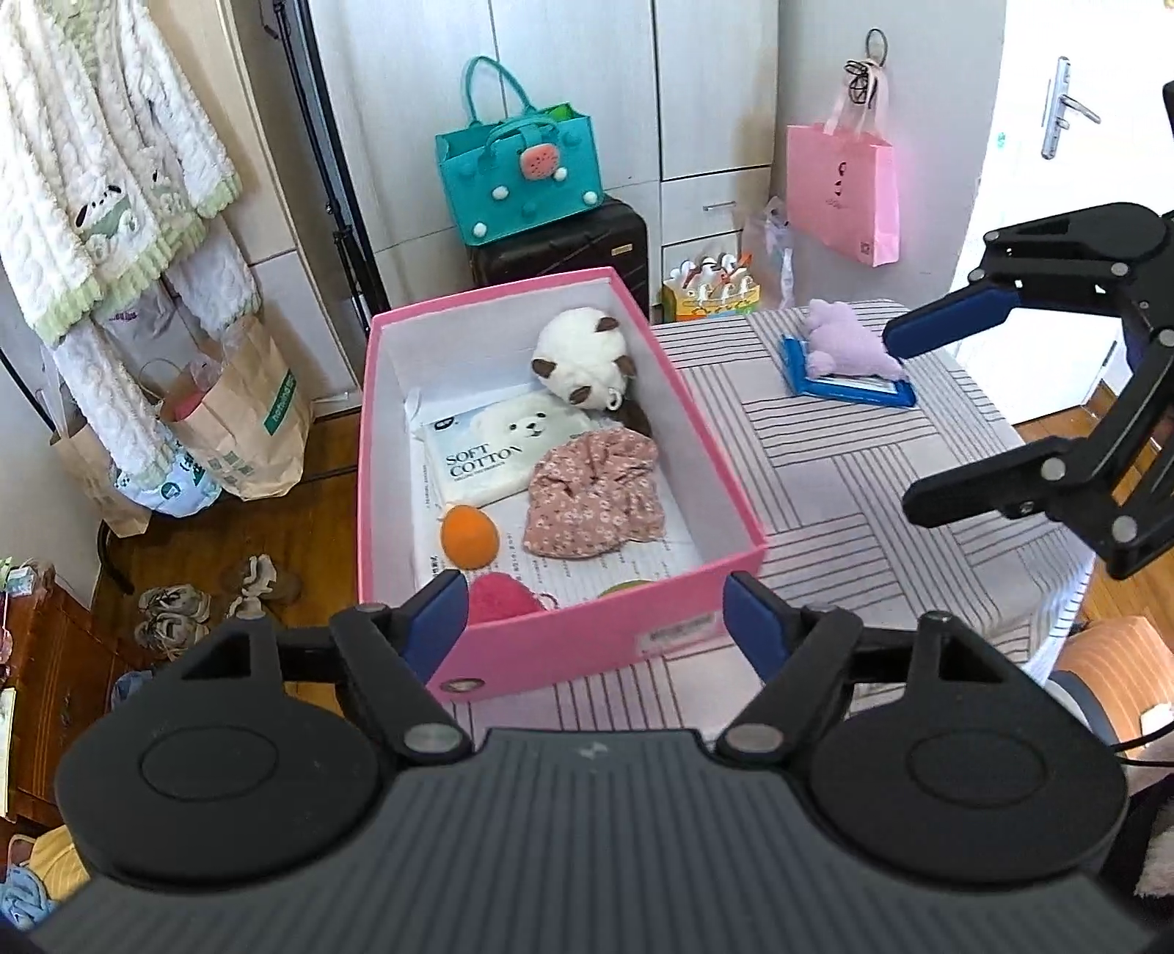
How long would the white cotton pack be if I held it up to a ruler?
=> 13 cm
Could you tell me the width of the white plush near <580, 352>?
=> 8 cm
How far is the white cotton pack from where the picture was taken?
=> 42 cm
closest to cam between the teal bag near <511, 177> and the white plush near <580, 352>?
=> the white plush
